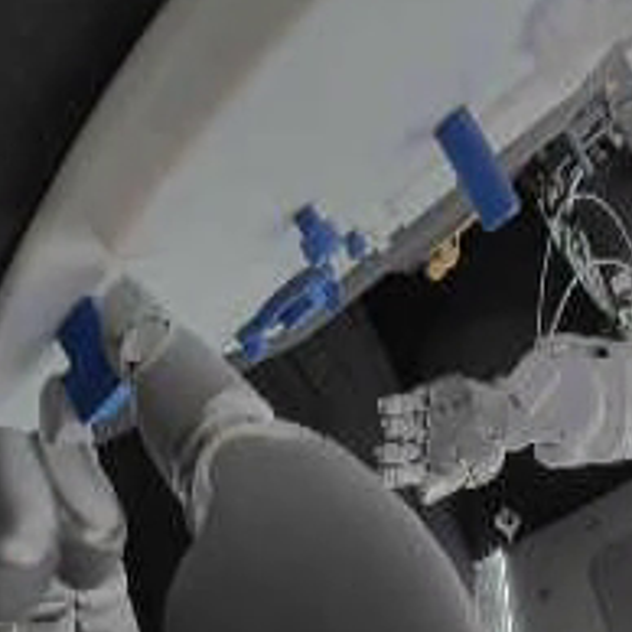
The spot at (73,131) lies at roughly 0.08 m from the camera.
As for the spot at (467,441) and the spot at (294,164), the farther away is the spot at (467,441).
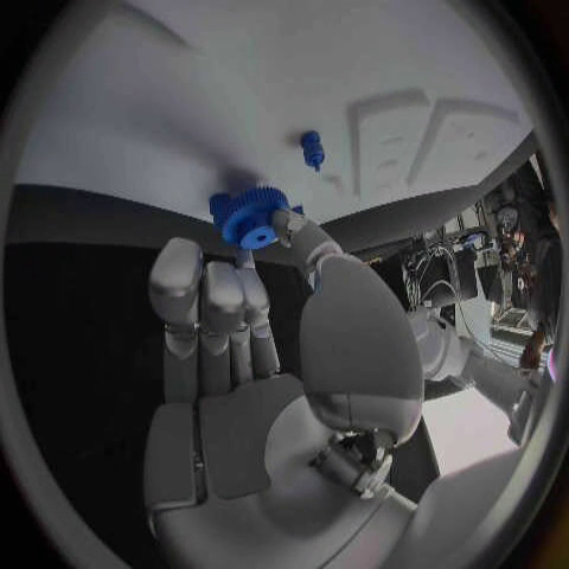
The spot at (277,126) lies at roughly 0.08 m from the camera.
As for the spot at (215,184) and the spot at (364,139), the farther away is the spot at (215,184).
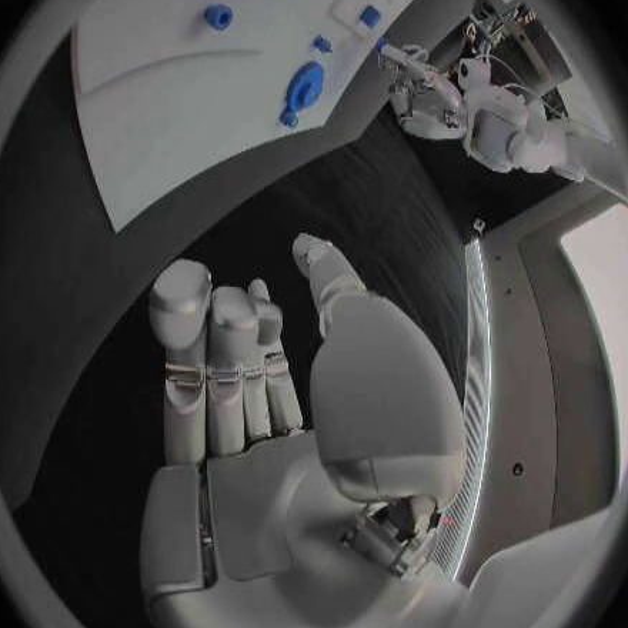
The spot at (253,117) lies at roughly 0.17 m from the camera.
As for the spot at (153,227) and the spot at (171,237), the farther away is the spot at (171,237).
